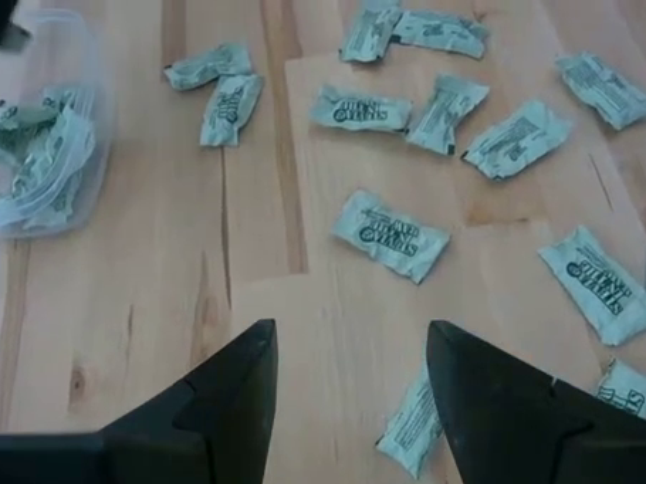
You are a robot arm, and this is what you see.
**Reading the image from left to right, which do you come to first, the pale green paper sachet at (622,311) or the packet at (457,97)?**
the packet

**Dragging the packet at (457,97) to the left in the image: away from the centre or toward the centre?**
toward the centre

